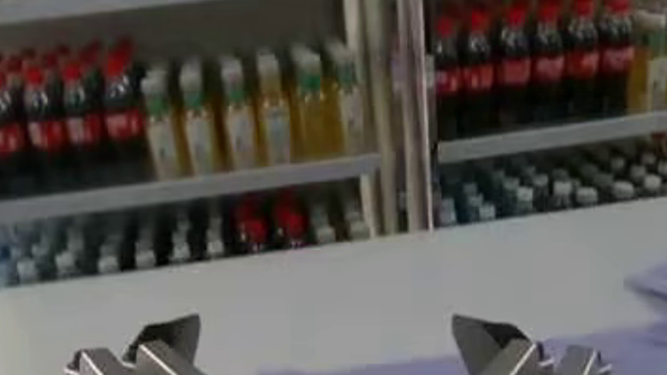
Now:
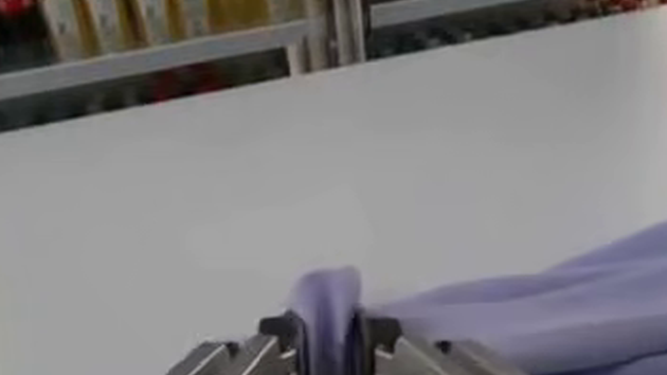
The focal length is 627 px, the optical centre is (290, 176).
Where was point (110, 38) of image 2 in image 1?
[202, 163]
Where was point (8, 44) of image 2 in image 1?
[116, 162]
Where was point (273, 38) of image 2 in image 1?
[348, 169]
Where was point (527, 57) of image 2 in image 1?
[569, 239]
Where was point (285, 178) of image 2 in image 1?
[347, 349]
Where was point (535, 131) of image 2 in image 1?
[564, 323]
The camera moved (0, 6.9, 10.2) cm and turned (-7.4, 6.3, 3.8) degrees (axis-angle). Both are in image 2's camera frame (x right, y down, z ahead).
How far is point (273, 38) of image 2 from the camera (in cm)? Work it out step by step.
Same point in image 1: (348, 169)
Lens distortion: small
Without the rotation = (348, 169) rotated by (7.4, -6.3, -3.8) degrees = (276, 86)
Shift in y = 86 - 38 = 48 px
Pixels from centre = 86 - 176 = -90 px
Depth = (focal length · move down - pixels from centre · move ahead) / shift = (627 · 6.9 - (-90) · 10.2) / 48 = (4326.3 - (-918)) / 48 = 5244.3 / 48 = 109.3 cm
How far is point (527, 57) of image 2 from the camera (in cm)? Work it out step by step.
Same point in image 1: (569, 239)
Lens distortion: small
Without the rotation = (569, 239) rotated by (7.4, -6.3, -3.8) degrees = (490, 141)
Shift in y = 141 - 57 = 84 px
Pixels from centre = 141 - 176 = -35 px
Depth = (focal length · move down - pixels from centre · move ahead) / shift = (627 · 6.9 - (-35) · 10.2) / 84 = (4326.3 - (-357)) / 84 = 4683.3 / 84 = 55.8 cm
